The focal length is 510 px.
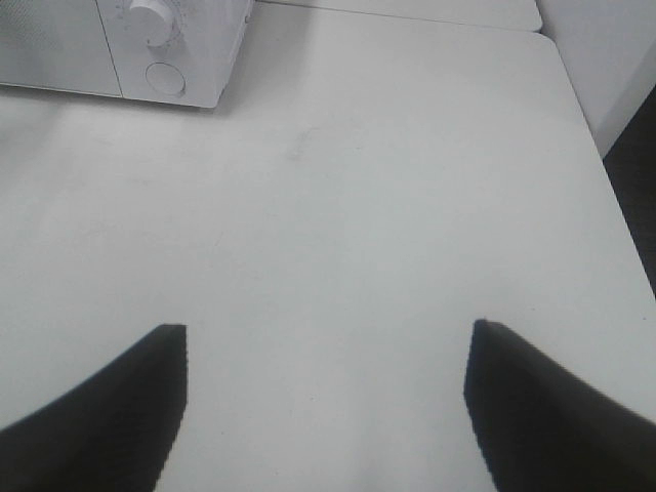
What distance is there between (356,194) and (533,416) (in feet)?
1.274

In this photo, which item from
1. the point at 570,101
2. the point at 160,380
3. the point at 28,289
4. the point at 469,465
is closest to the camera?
the point at 160,380

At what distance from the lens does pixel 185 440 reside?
1.079ft

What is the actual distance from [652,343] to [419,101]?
0.322 metres

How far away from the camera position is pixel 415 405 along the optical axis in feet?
1.158

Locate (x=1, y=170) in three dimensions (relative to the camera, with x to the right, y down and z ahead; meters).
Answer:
(-0.289, -0.049, 0.457)

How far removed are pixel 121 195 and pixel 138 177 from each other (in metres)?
0.024

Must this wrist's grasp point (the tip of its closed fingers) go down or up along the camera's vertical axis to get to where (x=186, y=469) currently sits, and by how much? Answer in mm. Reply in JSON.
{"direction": "down", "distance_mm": 119}

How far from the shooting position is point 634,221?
1.700 ft

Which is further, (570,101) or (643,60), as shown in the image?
(570,101)

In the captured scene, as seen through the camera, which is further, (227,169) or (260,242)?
(227,169)

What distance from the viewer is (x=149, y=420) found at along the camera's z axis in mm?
95

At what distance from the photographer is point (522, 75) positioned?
24.35 inches

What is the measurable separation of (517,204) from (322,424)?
27.6 cm

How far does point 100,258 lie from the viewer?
1.335 ft

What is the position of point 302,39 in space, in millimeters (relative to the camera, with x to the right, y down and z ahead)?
(-31, -227, 627)

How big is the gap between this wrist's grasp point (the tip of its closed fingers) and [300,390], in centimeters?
24.8

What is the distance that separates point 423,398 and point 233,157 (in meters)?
0.277

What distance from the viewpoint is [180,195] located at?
45.5cm

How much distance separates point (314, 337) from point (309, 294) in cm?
3.7

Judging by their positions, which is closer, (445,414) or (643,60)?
(445,414)

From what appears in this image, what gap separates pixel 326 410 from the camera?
0.346 m

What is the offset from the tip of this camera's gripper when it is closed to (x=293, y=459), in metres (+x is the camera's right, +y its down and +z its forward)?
(-0.022, 0.117, 0.206)

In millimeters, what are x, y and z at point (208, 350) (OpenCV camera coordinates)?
(-85, 89, 366)

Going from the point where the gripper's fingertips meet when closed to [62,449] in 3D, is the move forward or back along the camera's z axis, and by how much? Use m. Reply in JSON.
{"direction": "back", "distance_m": 0.052}

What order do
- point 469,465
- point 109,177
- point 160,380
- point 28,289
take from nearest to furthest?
1. point 160,380
2. point 469,465
3. point 28,289
4. point 109,177

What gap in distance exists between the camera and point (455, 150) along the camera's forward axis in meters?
0.523
